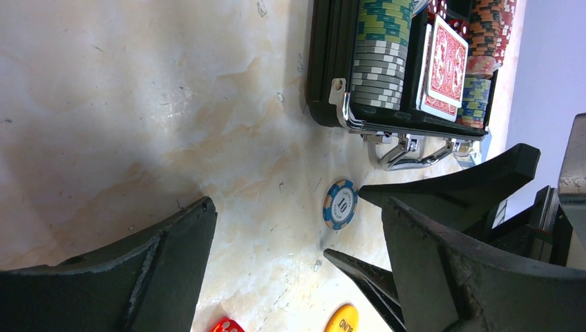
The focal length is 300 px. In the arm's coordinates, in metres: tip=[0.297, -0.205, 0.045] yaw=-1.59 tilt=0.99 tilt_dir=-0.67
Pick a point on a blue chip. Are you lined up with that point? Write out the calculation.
Blue chip: at (341, 202)
Where the gripper would land if lowered straight down: (257, 193)
Offset right in the image ≈ 0.079 m
Offset up in the image ≈ -0.019 m
Image right, in the arm's axes = (cos(yaw), sin(yaw)) = (cos(-1.59), sin(-1.59)) = (-0.019, -1.000)
Image up, in the arm's axes = (-sin(yaw), cos(yaw)) = (1.000, -0.019)
Move = offset right · image right + offset up · image up = 0.079 · (-0.019, -1.000) + (-0.019) · (1.000, -0.019) = (-0.021, -0.079) m
New position = tip + move = (0.297, -0.205) + (-0.021, -0.079) = (0.276, -0.284) m
Distance to move = √((-0.021)² + (-0.079)²) = 0.082 m
Lined up (within 0.02 m)? 0.082 ≥ 0.02, so no
